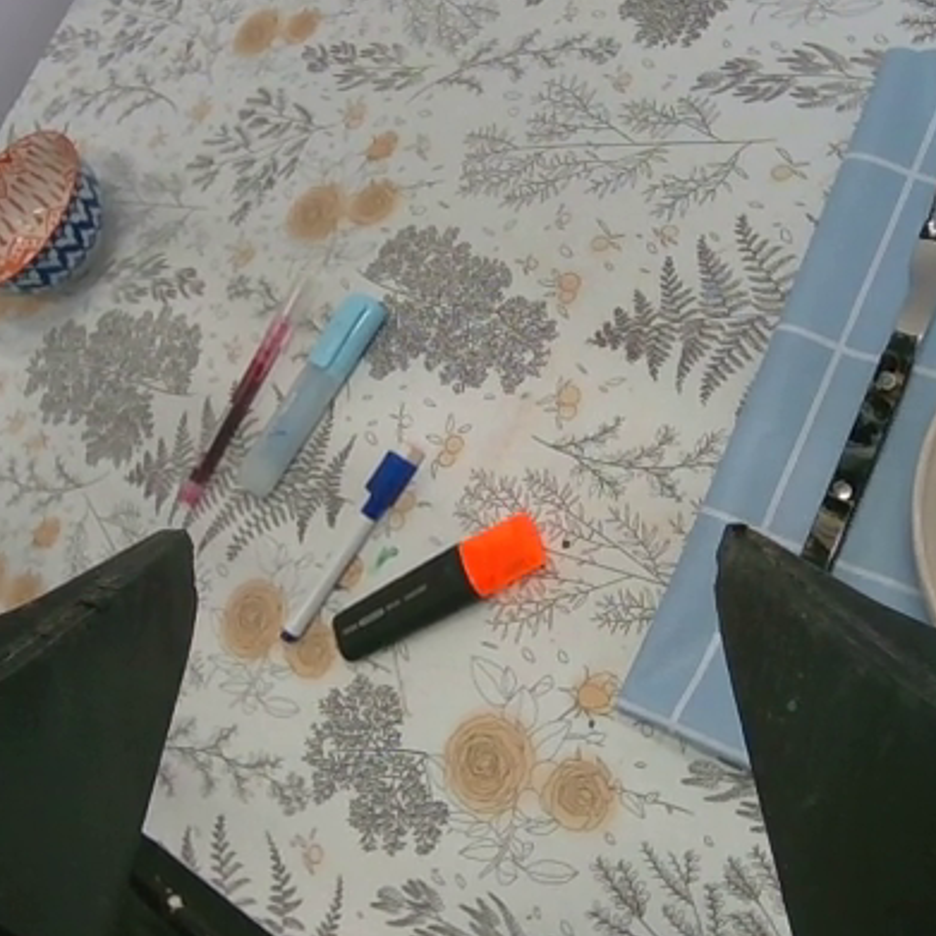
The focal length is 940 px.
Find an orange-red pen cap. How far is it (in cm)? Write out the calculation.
Position in the image: (499, 554)
Opposite edges: (468, 573), (540, 535)
Size in the image = √((540 − 468)² + (573 − 535)²) = 81 px
Real size ≈ 3.5 cm
Depth = focal length × real size ÷ size in the image = 940 × 3.5 ÷ 81 = 40.6 cm
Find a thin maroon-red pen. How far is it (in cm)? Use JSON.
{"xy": [286, 319], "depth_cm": 52.8}
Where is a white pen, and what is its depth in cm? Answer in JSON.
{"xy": [393, 475], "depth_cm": 44.6}
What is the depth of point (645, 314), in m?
0.430
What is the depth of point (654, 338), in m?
0.422
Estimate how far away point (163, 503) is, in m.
0.525
